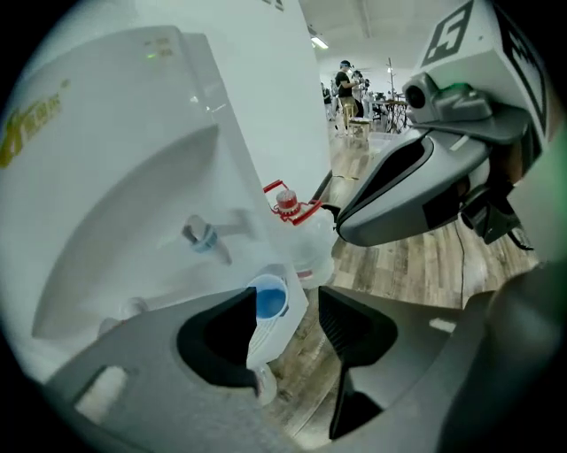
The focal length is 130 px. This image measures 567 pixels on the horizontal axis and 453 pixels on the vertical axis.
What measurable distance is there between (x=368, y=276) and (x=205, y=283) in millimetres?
765

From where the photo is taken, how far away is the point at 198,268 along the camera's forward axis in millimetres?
140

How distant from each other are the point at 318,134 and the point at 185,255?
3.702 ft

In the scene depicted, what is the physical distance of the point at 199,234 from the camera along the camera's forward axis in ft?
0.295

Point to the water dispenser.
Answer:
[133, 159]

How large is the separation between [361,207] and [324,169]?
4.093 feet

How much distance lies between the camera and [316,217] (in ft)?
1.420

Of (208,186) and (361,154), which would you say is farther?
(361,154)

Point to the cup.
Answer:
[270, 300]

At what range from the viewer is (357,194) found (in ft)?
0.319

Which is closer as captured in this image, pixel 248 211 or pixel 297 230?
pixel 248 211

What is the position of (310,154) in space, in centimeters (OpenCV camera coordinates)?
(17.5, -48.9, 86.8)

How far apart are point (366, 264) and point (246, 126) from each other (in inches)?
34.58

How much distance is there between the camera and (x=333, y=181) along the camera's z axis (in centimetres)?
134.6

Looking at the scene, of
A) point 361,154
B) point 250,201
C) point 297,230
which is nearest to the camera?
point 250,201

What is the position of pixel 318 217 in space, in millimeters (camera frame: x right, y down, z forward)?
(109, -23, 435)

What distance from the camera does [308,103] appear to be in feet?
2.277

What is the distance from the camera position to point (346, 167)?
4.924ft

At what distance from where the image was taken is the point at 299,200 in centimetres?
87.6

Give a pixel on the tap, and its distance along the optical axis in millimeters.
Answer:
(201,235), 91 millimeters
